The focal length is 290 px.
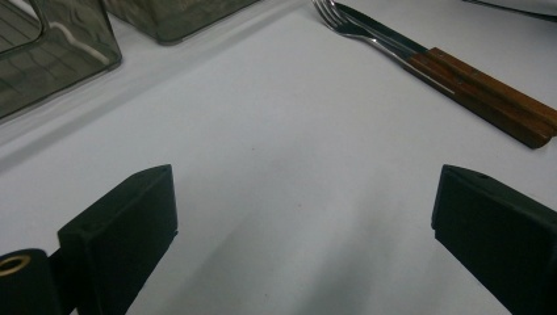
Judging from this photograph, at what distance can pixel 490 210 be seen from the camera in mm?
71

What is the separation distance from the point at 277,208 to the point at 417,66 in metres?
0.15

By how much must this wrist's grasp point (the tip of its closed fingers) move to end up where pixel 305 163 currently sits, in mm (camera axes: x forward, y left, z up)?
(40, -5, 4)

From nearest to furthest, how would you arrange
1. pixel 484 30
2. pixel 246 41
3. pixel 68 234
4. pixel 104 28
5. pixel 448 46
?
pixel 68 234 < pixel 104 28 < pixel 246 41 < pixel 448 46 < pixel 484 30

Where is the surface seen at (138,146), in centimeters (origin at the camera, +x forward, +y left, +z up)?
(15.0, 7.4, 0.6)

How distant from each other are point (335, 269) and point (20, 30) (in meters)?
0.18

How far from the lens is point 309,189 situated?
144mm

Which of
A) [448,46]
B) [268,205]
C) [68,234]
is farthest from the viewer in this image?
[448,46]

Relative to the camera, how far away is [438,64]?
20.3 centimetres

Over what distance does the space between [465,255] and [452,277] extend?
57 millimetres

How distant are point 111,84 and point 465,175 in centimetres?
18.9

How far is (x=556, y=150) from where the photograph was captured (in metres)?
0.18

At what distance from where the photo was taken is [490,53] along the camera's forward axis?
0.792 feet

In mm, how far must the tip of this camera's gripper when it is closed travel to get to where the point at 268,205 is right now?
31

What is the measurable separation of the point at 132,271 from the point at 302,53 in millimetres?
190

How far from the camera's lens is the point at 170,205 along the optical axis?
0.08 metres

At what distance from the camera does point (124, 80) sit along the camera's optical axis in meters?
0.18

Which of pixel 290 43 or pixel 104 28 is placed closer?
pixel 104 28

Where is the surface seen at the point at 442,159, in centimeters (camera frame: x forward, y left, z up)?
(16.5, -9.5, -0.1)

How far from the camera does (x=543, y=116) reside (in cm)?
17.4

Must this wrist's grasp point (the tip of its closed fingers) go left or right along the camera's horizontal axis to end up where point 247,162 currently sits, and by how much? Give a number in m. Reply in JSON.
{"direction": "left", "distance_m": 0.026}

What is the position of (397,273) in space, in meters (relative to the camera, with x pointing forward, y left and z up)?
(0.123, -0.052, -0.050)

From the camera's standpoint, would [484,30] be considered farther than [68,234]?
Yes

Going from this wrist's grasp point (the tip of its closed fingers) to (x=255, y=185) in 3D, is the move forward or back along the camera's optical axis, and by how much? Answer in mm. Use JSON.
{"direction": "forward", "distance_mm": 29}

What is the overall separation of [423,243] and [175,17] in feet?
0.66

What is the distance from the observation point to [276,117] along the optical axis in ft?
0.56

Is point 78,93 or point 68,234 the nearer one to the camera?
point 68,234
